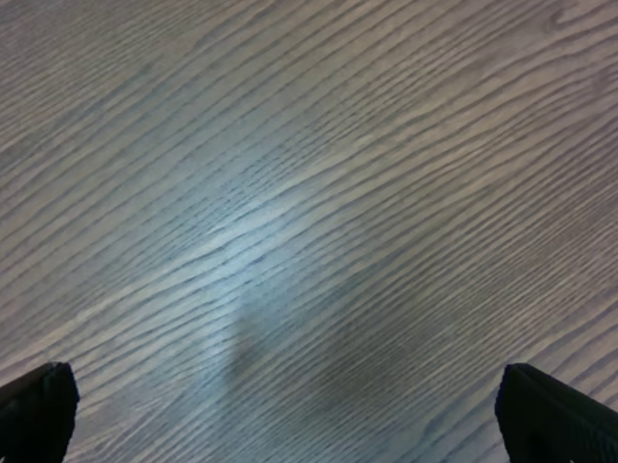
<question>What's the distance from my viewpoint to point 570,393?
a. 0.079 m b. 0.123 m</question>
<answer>a.</answer>
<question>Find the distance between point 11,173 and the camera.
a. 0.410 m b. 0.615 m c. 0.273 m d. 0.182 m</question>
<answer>c.</answer>
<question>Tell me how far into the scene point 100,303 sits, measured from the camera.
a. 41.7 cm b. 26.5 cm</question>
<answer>b.</answer>
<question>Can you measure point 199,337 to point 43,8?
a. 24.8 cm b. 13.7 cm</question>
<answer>a.</answer>
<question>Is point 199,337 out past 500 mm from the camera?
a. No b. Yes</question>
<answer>a.</answer>
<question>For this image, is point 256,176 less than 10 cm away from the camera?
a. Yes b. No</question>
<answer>b.</answer>
